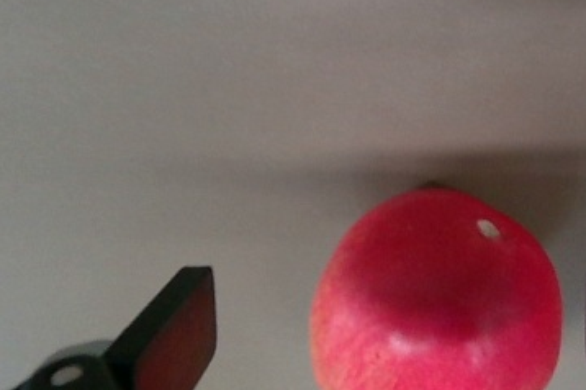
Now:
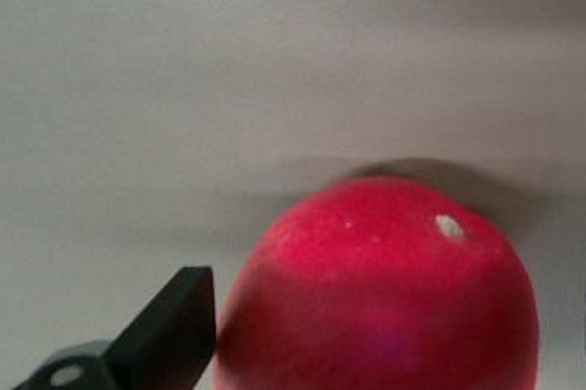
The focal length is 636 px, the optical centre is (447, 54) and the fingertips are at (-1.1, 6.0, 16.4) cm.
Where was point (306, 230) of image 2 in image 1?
[366, 242]
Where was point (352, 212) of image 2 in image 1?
[404, 224]
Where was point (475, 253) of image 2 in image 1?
[510, 250]
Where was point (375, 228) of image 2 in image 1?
[423, 238]
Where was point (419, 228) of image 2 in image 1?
[461, 234]
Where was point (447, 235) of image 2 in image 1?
[486, 235]
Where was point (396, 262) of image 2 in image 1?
[440, 269]
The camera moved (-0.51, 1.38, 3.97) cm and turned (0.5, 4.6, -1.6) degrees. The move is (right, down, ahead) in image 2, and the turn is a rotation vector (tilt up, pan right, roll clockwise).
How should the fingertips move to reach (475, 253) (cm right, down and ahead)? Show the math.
Match in image 1: (510, 250)
Lens distortion: small
Without the rotation = (510, 250) rotated by (-0.5, -4.6, 1.6) degrees = (453, 256)
Shift in x = 453 − 475 = -22 px
Pixels from centre = 453 − 447 = 6 px
Depth = (focal length × move right − pixels from centre × move ahead) / shift = (636 × (-0.51) − 6 × 3.97) / (-22) = (-324.36 − 23.82) / (-22) = -348.18 / (-22) = 15.8 cm
Right of the camera = (x − centre x) × depth / focal length = (475 − 447) × 15.8 / 636 = 0.7 cm
Down from the camera = (y − centre y) × depth / focal length = (253 − 54) × 15.8 / 636 = 4.9 cm
Offset = (right, down, depth) − fingertips = (0.7, 4.9, 15.8) − (-1.1, 6.0, 16.4) = (1.8, -1.1, -0.6) cm
Between the fingers? maybe
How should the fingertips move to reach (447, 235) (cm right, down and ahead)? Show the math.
Match in image 1: (486, 235)
Lens distortion: small
Without the rotation = (486, 235) rotated by (-0.5, -4.6, 1.6) degrees = (430, 241)
Shift in x = 430 − 447 = -17 px
Pixels from centre = 430 − 447 = -17 px
Depth = (focal length × move right − pixels from centre × move ahead) / shift = (636 × (-0.51) − (-17) × 3.97) / (-17) = (-324.36 − (-67.49)) / (-17) = -256.87 / (-17) = 15.1 cm
Right of the camera = (x − centre x) × depth / focal length = (447 − 447) × 15.1 / 636 = 0.0 cm
Down from the camera = (y − centre y) × depth / focal length = (235 − 54) × 15.1 / 636 = 4.3 cm
Offset = (right, down, depth) − fingertips = (0.0, 4.3, 15.1) − (-1.1, 6.0, 16.4) = (1.1, -1.7, -1.3) cm
Between the fingers? no
